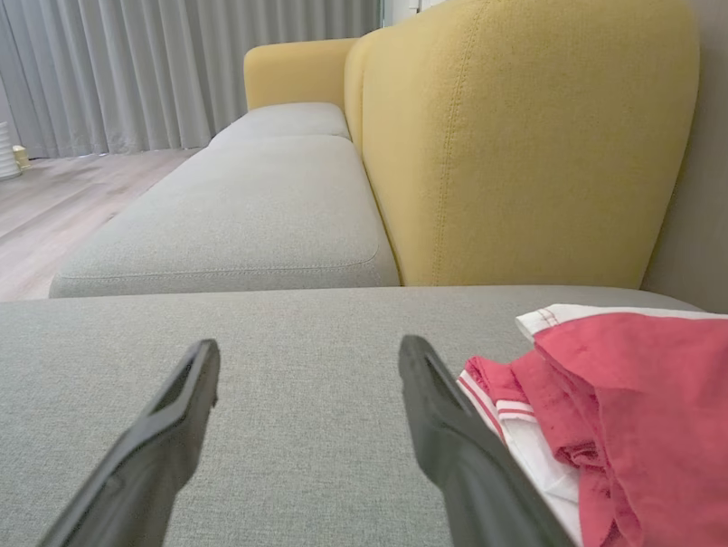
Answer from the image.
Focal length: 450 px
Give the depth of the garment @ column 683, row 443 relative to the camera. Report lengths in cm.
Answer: 21.0
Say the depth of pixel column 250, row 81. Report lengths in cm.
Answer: 277.1
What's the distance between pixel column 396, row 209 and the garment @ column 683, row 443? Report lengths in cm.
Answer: 61.3
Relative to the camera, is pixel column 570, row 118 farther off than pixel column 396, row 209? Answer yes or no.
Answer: No
